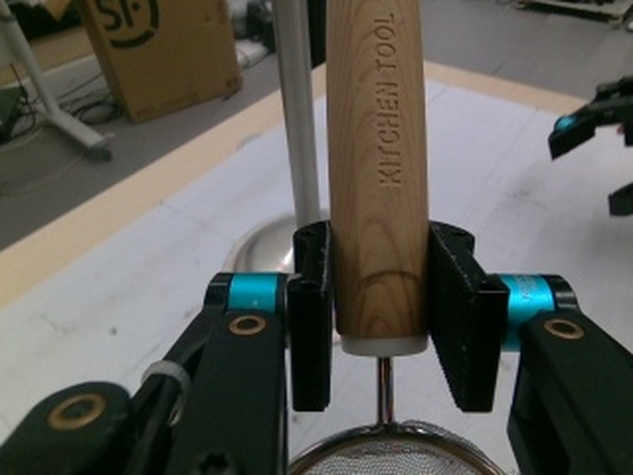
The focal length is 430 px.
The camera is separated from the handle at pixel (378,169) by 8.5 centimeters.
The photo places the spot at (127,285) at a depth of 35.4 centimeters.
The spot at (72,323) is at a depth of 32.8 centimeters.
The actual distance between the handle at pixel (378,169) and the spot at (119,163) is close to 171.3 centimeters.
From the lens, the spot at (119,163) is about 161.0 centimeters away.
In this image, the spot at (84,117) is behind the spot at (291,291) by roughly 180.3 centimeters.
